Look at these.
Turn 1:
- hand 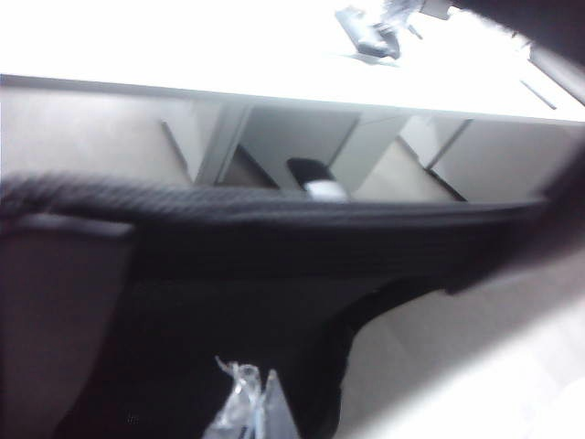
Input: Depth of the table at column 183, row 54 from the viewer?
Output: 60.4 cm
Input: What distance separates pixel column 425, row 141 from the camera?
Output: 286.1 cm
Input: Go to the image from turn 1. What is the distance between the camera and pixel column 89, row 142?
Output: 148.4 cm
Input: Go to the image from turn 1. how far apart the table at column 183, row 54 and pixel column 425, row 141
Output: 250.0 cm
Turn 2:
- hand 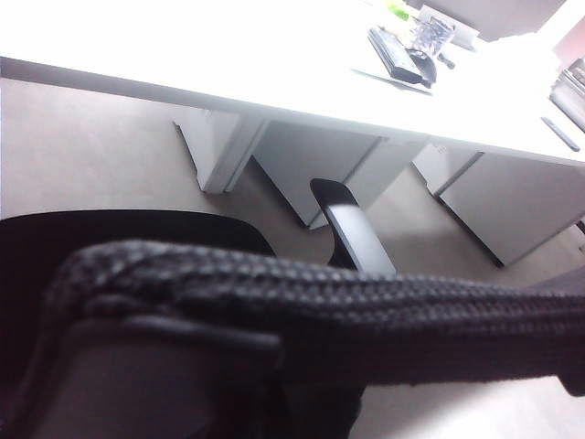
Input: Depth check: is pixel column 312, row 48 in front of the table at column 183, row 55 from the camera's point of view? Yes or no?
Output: no
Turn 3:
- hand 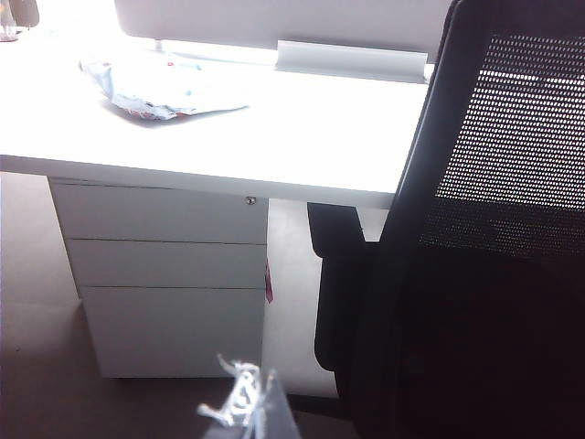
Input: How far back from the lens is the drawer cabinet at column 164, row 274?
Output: 87.6 cm
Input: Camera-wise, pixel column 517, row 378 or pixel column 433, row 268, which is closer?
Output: pixel column 433, row 268
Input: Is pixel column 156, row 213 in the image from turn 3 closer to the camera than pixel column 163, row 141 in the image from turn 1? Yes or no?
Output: yes
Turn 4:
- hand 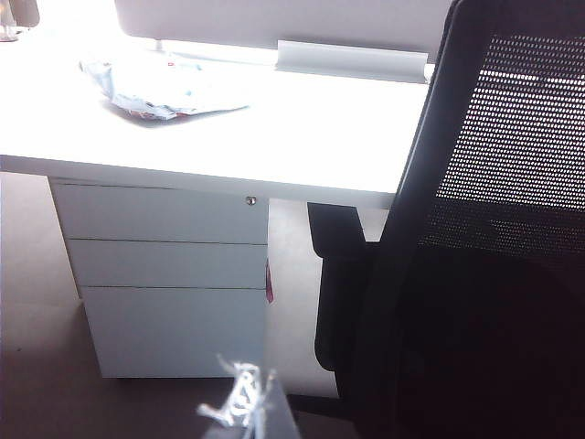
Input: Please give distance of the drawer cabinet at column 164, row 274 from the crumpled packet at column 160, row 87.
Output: 39.5 cm
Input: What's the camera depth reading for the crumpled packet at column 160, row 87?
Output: 66.4 cm
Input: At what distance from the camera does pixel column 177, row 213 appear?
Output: 80.0 cm
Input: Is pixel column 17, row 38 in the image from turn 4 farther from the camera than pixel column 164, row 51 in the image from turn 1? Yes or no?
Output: yes
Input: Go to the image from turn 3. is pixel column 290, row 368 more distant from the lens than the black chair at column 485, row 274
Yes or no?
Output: yes
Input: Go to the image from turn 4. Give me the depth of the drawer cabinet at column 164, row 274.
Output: 87.6 cm
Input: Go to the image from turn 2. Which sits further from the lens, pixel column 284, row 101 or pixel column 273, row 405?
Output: pixel column 284, row 101
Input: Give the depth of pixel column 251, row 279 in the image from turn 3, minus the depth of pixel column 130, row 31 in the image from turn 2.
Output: 37.5 cm
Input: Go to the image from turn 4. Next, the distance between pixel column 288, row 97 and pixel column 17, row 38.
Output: 77.3 cm
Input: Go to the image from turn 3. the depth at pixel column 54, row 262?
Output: 141.6 cm
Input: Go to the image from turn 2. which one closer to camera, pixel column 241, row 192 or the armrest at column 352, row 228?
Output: the armrest at column 352, row 228
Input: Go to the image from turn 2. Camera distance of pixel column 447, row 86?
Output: 112.8 cm
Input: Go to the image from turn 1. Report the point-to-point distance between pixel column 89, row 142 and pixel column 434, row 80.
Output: 117.4 cm
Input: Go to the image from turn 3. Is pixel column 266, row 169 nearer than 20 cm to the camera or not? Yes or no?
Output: no
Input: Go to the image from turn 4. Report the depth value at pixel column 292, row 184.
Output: 49.9 cm
